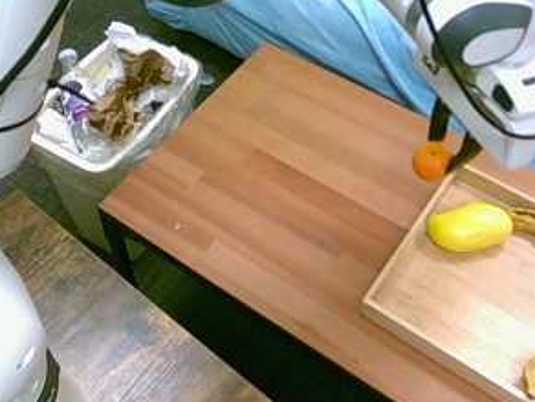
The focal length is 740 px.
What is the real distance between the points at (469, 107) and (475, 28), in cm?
20.3
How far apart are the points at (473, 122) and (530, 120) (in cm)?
8.4
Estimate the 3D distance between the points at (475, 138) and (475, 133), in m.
0.007
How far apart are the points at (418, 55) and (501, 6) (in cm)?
24.8
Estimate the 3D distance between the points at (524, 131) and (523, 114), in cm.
2.4
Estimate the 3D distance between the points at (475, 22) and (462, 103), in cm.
21.3
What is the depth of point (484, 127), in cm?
87.5
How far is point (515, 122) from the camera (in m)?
0.81
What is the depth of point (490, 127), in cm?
86.6
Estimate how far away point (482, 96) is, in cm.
86.9
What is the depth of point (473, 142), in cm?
91.2
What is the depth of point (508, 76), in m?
0.81
